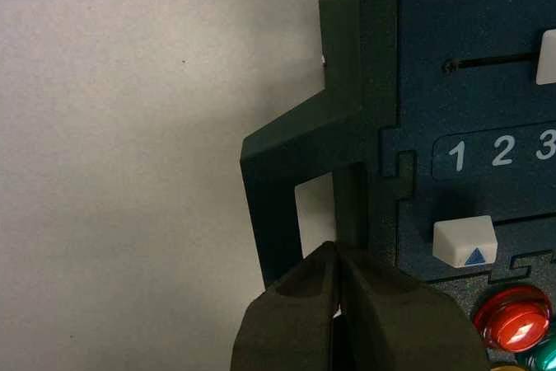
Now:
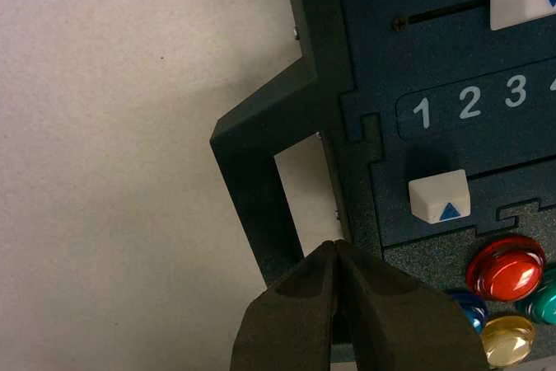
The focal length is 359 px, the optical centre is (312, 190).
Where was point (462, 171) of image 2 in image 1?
[488, 217]
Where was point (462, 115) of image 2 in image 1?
[494, 162]
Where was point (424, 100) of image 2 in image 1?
[461, 143]
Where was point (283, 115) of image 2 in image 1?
[321, 141]
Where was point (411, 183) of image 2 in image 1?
[437, 224]
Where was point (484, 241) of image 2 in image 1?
[496, 288]
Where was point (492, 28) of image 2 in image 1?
[538, 82]
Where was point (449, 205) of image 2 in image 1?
[476, 251]
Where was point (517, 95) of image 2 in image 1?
[548, 148]
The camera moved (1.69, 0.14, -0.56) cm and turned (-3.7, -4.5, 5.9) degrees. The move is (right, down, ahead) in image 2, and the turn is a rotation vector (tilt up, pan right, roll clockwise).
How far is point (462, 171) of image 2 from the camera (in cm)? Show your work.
Same point in image 1: (488, 217)
Lens distortion: small
With the camera's turn undone = (488, 217) rotated by (3.7, 4.5, -5.9) degrees = (525, 174)
Shift in x = 525 − 462 = 63 px
Pixels from centre = 525 − 312 = 213 px
Depth = (focal length × move right − pixels from centre × move ahead) / shift = (359 × 1.69 − 213 × (-0.56)) / 63 = (606.71 − (-119.28)) / 63 = 725.99 / 63 = 11.5 cm
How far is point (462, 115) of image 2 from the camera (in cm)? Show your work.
Same point in image 1: (494, 162)
Lens distortion: small
With the camera's turn undone = (494, 162) rotated by (3.7, 4.5, -5.9) degrees = (527, 116)
Shift in x = 527 − 462 = 65 px
Pixels from centre = 527 − 312 = 215 px
Depth = (focal length × move right − pixels from centre × move ahead) / shift = (359 × 1.69 − 215 × (-0.56)) / 65 = (606.71 − (-120.4)) / 65 = 727.11 / 65 = 11.2 cm
